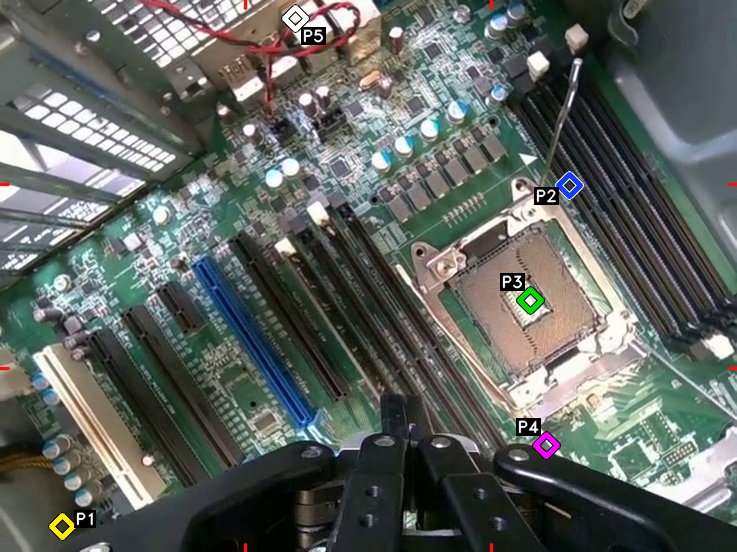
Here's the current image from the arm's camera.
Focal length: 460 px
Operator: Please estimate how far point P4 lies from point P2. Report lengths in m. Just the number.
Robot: 0.123
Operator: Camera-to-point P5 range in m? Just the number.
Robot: 0.184
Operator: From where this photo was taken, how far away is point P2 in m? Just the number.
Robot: 0.207
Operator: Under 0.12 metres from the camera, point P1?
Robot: No.
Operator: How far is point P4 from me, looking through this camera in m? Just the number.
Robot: 0.214
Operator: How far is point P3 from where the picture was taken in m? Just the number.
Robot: 0.213
